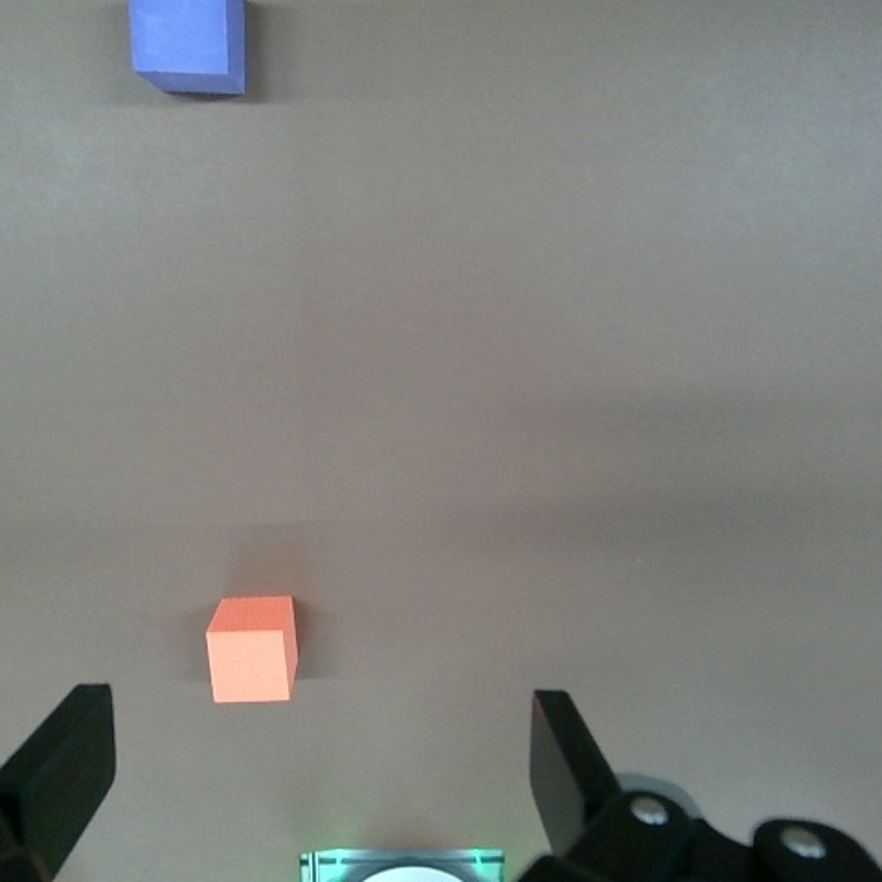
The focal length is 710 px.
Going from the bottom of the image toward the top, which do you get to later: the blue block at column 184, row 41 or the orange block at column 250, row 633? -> the blue block
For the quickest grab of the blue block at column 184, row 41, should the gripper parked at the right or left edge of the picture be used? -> left
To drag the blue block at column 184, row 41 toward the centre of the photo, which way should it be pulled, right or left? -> right
